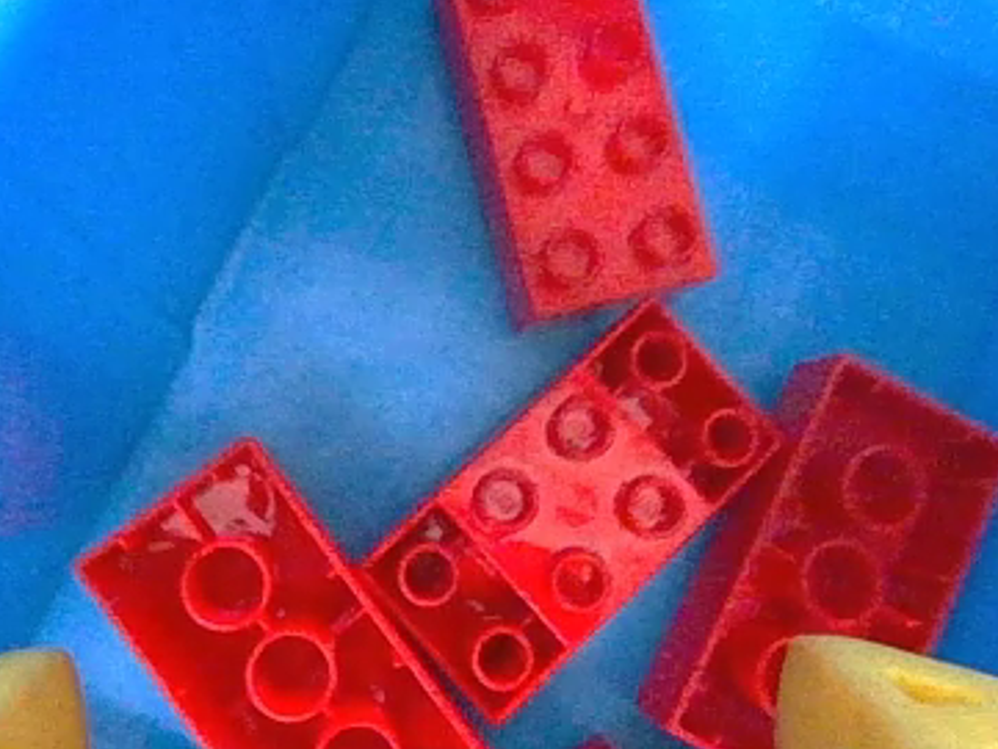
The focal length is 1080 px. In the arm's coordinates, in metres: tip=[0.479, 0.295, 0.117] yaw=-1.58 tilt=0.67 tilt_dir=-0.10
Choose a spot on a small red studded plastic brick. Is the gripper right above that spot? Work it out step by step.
Small red studded plastic brick: at (335, 736)
Where the gripper would land: (397, 633)
Error right in the image: about -0.009 m
Error up in the image: about -0.015 m
Image right, in the arm's axes = (cos(yaw), sin(yaw)) = (cos(-1.58), sin(-1.58)) = (-0.009, -1.000)
Image up, in the arm's axes = (-sin(yaw), cos(yaw)) = (1.000, -0.009)
Move = error right * image right + error up * image up = -0.009 * (-0.009, -1.000) + (-0.015) * (1.000, -0.009) = (-0.015, 0.009) m
Goal = tip + move = (0.479, 0.295) + (-0.015, 0.009) = (0.464, 0.304) m
Length of the move = sqrt((-0.015)^2 + 0.009^2) = 0.017 m
Lined up (within 0.02 m)? 0.017 < 0.02, so yes
